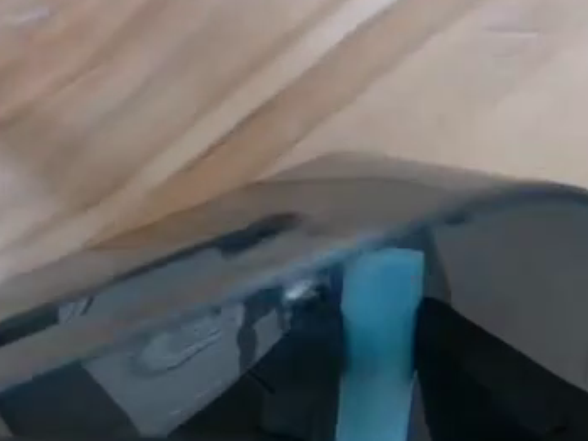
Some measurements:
What left-right shift would put the TCP in line with the light blue spoon handle at pixel (379, 345) in m?
Answer: left 0.002 metres
What depth would a depth sensor at the camera report for the light blue spoon handle at pixel (379, 345) in m?
Answer: about 0.093 metres
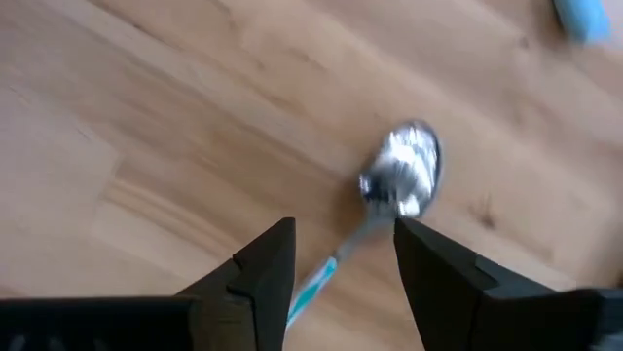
What left-right shift would put the TCP in line with the shiny bowl at pixel (404, 168) in m?
Answer: right 0.031 metres
What depth would a depth sensor at the camera report for the shiny bowl at pixel (404, 168) in m?
Answer: about 0.150 metres
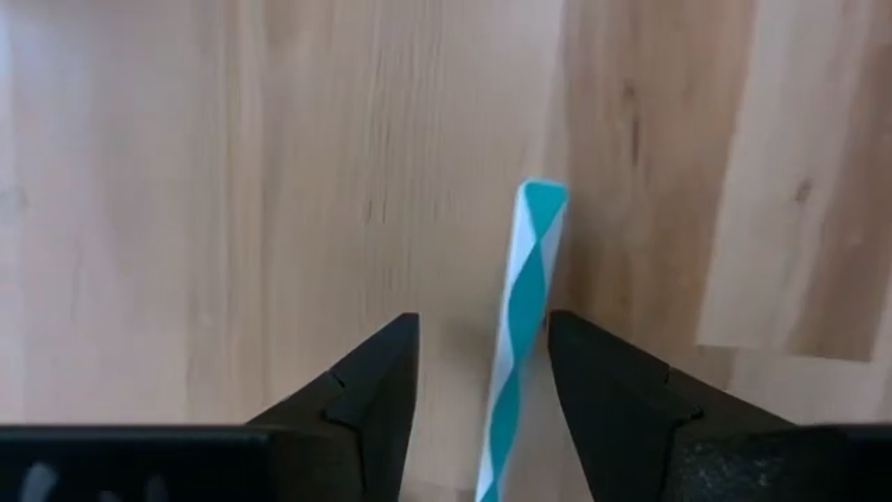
What left-right shift would put the TCP in line with the teal-and-white striped spoon handle at pixel (523, 314) in m?
Answer: right 0.007 metres
What depth would a depth sensor at the camera report for the teal-and-white striped spoon handle at pixel (523, 314) in m?
Answer: about 0.103 metres
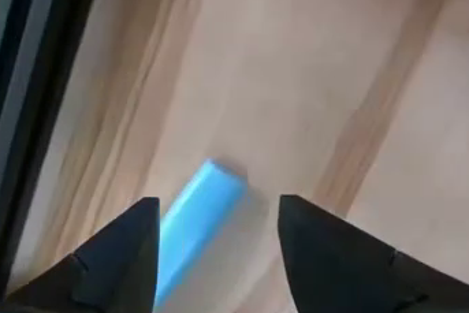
What left-right shift would put the TCP in line with the light-blue-handled metal spoon at pixel (196, 226) in m?
Answer: left 0.007 metres
What depth would a depth sensor at the camera report for the light-blue-handled metal spoon at pixel (196, 226) in m?
Answer: about 0.125 metres
